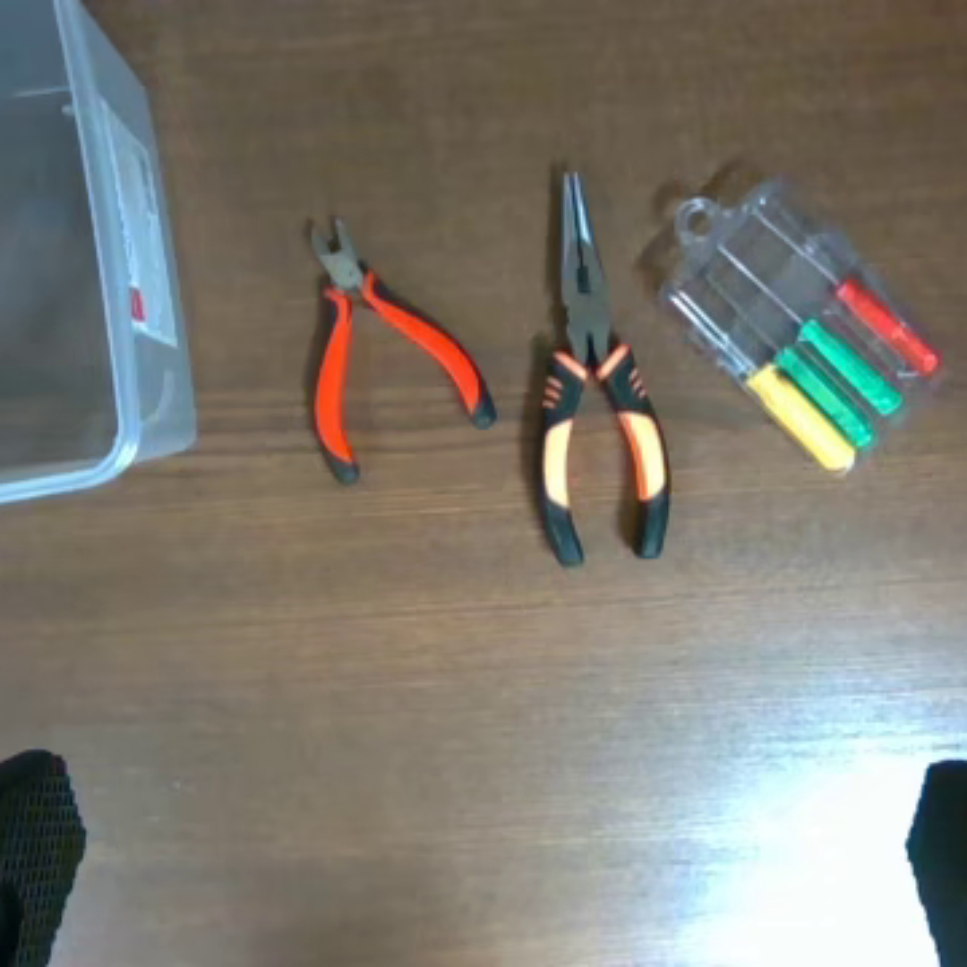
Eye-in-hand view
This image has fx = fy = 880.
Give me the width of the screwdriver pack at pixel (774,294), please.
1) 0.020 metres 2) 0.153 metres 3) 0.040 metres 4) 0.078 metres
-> 4) 0.078 metres
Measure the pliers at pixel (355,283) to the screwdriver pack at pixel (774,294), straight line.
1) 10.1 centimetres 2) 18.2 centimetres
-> 2) 18.2 centimetres
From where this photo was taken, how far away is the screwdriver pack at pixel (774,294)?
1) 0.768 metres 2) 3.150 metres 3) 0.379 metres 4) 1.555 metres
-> 3) 0.379 metres
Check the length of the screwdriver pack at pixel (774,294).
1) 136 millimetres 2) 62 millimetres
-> 1) 136 millimetres
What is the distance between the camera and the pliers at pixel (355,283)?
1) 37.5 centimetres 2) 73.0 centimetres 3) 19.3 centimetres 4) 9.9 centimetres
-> 1) 37.5 centimetres
